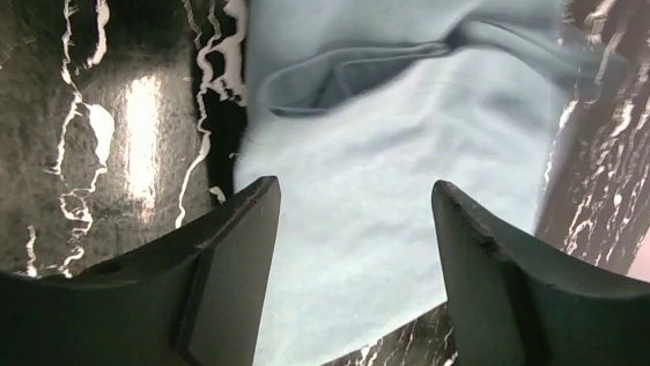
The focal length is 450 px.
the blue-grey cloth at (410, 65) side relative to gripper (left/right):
right
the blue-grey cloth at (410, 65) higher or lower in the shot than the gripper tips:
higher
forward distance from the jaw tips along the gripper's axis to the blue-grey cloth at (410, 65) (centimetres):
10
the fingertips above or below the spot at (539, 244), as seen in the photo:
above
